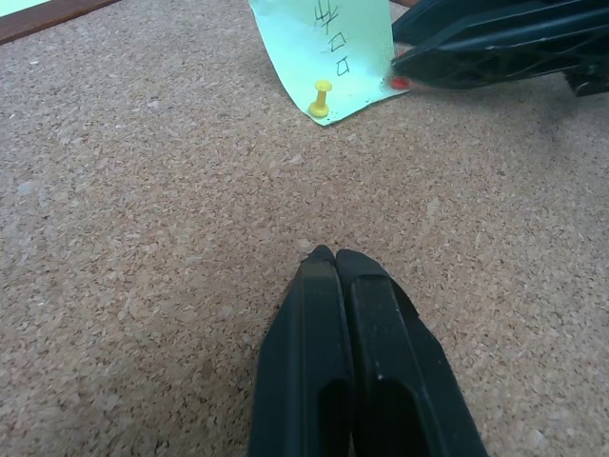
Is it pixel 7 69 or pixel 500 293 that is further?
pixel 7 69

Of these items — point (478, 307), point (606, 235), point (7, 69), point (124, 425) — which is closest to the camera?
point (124, 425)

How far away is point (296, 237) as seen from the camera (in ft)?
0.366

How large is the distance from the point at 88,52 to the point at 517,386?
7.87 inches

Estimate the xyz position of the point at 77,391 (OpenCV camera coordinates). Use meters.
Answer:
(-0.050, 0.035, 0.082)

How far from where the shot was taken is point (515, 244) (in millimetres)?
118

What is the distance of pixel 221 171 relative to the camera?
0.409ft

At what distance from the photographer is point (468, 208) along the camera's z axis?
0.125m

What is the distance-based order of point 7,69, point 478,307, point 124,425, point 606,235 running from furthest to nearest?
point 7,69 > point 606,235 > point 478,307 > point 124,425

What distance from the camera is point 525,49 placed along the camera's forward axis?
0.438ft

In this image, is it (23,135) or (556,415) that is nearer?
(556,415)

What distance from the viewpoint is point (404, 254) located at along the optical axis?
0.366 feet

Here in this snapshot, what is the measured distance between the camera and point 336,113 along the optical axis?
5.81 inches

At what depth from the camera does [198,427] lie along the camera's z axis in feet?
0.262

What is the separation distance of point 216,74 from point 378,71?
69 millimetres

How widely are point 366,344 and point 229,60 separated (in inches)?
5.80

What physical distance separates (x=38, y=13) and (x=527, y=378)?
24.2cm

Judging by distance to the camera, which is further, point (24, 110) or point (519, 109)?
point (519, 109)

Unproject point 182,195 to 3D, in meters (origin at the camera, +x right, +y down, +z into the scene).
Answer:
(-0.038, -0.011, 0.117)

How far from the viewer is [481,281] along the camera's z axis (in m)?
0.108

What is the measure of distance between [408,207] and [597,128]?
0.107 m

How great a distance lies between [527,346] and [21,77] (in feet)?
0.658

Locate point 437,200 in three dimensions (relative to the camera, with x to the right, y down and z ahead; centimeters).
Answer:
(4.5, -1.1, 12.6)
